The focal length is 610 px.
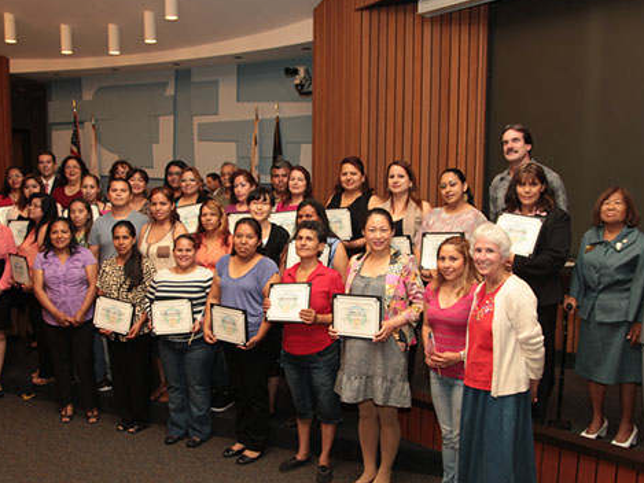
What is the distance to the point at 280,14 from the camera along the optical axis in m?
7.42

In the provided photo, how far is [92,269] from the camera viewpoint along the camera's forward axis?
414cm

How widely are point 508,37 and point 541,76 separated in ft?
1.62

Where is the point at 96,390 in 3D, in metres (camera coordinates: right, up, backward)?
(-1.60, -1.06, -4.30)

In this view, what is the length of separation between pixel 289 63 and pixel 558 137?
4.75 meters

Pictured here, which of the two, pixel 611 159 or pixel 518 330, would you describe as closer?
pixel 518 330

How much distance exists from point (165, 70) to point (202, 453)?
7804mm

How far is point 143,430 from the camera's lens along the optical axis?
4015 millimetres

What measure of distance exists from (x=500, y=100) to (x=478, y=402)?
3.74m

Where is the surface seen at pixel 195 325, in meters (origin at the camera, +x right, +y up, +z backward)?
(-0.75, -0.50, -3.64)

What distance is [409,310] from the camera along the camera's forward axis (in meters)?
2.98

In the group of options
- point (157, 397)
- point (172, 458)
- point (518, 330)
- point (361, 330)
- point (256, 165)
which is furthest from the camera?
point (256, 165)

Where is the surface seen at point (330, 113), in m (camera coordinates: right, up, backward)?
(0.09, 1.38, -6.70)

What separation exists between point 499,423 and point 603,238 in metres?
1.29

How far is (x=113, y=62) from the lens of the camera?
9.78 metres

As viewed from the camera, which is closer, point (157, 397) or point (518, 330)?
point (518, 330)

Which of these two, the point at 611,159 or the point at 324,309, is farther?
the point at 611,159

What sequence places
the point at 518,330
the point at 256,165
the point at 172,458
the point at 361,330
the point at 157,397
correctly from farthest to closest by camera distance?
the point at 256,165 > the point at 157,397 > the point at 172,458 > the point at 361,330 > the point at 518,330

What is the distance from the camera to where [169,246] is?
13.5 feet

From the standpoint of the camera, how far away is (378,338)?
293 centimetres

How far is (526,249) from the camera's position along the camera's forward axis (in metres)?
3.05

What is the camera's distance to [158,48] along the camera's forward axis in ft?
30.3

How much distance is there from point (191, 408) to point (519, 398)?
2.14 m
